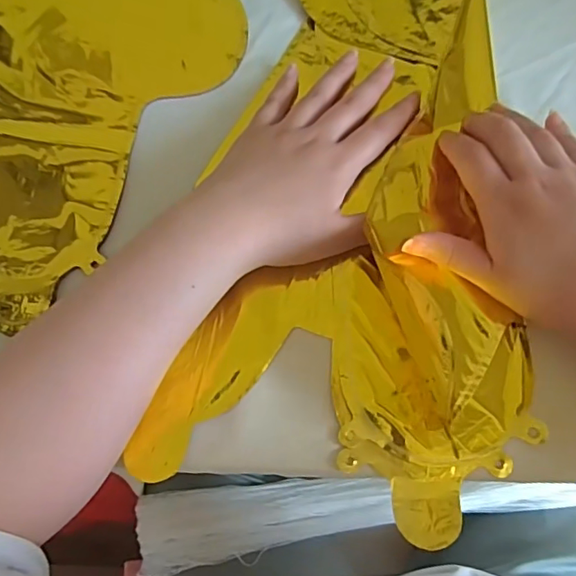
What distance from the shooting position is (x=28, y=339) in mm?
292

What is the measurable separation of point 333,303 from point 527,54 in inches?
8.84

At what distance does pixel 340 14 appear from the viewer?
40.6 cm

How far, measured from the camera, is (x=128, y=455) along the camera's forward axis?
0.320 metres

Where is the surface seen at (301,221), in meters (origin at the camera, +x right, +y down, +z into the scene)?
(0.008, -0.036, 0.331)

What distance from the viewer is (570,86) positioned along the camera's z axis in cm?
38.6

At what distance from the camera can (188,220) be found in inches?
12.09

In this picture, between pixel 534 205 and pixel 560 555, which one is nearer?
pixel 534 205

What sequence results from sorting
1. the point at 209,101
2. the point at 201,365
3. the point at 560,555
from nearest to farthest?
the point at 201,365 → the point at 209,101 → the point at 560,555

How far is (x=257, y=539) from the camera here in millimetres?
496

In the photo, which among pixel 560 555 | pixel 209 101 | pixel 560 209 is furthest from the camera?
pixel 560 555

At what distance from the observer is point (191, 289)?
0.988ft

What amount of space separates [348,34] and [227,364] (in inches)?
9.62

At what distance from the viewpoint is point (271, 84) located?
15.50 inches

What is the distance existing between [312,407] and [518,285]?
0.459 feet

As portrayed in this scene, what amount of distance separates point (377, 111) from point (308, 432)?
0.214 meters

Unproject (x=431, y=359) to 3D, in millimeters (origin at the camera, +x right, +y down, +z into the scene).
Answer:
(91, 48, 338)

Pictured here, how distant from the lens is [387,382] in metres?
0.335

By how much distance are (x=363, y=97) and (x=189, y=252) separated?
0.545 feet

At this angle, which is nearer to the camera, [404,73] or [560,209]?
[560,209]

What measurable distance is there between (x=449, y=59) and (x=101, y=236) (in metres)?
0.261

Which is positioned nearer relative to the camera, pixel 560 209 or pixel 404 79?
pixel 560 209

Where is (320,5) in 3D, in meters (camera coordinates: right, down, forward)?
(0.023, -0.192, 0.407)
